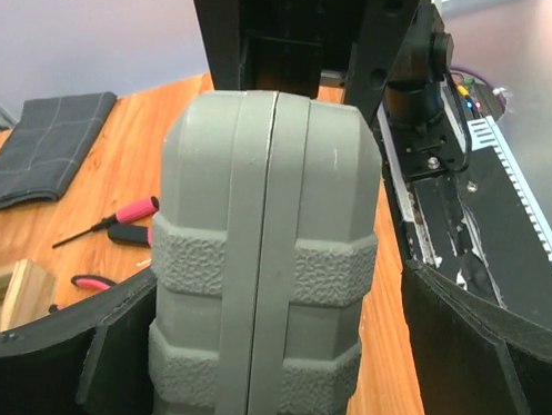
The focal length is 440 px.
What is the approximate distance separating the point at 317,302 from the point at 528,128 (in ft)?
1.594

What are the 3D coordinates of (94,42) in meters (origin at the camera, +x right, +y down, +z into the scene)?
(-0.321, -0.292, 0.782)

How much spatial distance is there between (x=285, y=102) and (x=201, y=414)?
68 millimetres

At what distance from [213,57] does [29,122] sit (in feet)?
2.363

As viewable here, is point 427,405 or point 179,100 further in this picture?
point 179,100

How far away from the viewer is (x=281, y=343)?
8.8 centimetres

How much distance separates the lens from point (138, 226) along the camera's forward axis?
549 mm

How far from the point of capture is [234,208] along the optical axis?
0.276ft

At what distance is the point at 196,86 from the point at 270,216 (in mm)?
710

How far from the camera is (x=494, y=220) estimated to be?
0.416 m

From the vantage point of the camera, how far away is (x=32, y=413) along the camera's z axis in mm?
63

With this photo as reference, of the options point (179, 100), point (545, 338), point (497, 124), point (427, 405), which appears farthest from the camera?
point (179, 100)

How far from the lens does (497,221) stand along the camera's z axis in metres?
0.414

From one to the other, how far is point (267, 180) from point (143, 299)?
45 mm

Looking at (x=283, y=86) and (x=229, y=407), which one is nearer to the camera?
(x=229, y=407)

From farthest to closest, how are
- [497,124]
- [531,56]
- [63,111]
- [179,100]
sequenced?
[63,111] → [179,100] → [531,56] → [497,124]

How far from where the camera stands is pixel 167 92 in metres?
0.764

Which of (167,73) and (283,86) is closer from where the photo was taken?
(283,86)

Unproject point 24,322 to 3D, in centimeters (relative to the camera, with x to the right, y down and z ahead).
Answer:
(-27.7, 12.6, 48.8)

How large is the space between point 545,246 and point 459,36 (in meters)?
0.364

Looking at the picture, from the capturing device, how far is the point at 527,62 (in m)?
0.537

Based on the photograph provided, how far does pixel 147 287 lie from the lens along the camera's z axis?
109 millimetres

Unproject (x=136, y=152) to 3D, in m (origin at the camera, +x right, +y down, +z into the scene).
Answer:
(-0.215, -0.084, 0.679)
